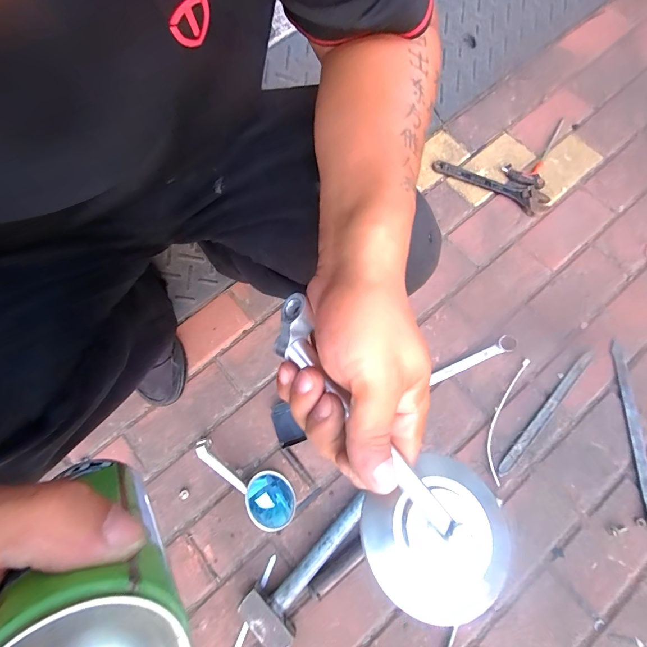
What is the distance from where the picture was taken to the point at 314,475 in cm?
58.5

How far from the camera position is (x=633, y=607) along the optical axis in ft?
1.688

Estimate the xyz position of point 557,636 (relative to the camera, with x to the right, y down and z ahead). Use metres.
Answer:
(0.342, 0.457, 0.510)

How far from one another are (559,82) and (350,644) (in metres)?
1.220

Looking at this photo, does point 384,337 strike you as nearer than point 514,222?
Yes

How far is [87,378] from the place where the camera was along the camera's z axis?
308 millimetres

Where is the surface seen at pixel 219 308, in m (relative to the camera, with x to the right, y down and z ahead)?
(-0.201, -0.029, 0.678)

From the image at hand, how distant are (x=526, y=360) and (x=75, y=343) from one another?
2.167 feet

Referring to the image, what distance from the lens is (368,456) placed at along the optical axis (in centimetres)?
17.1

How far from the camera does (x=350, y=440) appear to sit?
0.575 ft

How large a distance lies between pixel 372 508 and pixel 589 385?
0.599 meters

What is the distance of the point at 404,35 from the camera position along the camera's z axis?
0.809ft

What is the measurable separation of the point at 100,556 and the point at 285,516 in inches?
19.36

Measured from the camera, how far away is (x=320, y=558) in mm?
519

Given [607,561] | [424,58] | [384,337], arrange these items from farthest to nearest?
[607,561] > [424,58] > [384,337]

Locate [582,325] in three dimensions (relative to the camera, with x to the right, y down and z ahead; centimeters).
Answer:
(48.2, 0.4, 65.1)

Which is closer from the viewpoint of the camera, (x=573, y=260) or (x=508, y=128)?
(x=573, y=260)

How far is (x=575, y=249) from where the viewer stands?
27.24 inches

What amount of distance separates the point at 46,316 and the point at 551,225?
83.0 cm

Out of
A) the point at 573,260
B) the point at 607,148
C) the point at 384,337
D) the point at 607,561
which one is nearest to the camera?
the point at 384,337

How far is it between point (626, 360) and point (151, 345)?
2.603 feet

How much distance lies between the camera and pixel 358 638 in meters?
0.521
